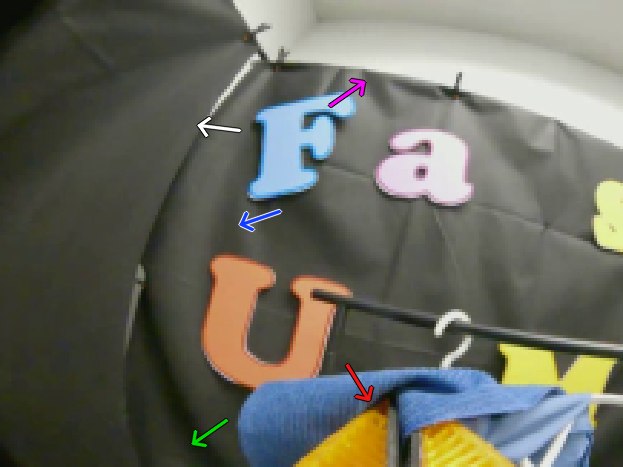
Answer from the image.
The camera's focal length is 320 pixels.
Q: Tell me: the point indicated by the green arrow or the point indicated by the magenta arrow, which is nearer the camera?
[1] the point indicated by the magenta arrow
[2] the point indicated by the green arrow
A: 2
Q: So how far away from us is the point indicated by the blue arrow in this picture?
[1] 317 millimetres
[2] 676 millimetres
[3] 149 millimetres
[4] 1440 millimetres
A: 2
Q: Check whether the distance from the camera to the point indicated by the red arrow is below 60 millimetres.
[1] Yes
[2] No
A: 2
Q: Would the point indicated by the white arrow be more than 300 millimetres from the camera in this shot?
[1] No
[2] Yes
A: 2
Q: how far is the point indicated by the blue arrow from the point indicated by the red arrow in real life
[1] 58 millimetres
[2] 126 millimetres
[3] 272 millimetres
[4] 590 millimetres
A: 4
